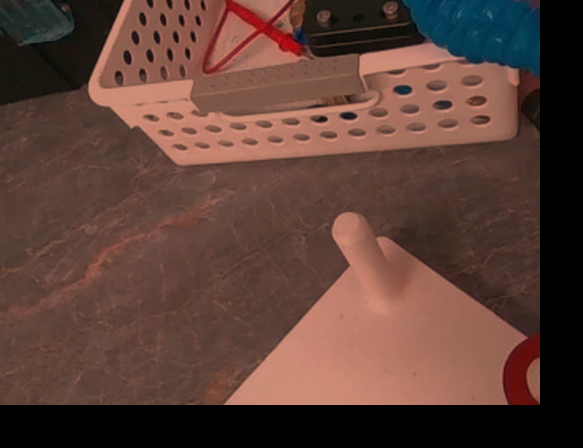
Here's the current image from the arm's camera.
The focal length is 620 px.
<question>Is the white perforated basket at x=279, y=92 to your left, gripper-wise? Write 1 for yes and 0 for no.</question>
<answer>0</answer>
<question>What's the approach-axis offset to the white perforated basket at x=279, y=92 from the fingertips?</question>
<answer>Roughly 0.173 m ahead of the tips.</answer>
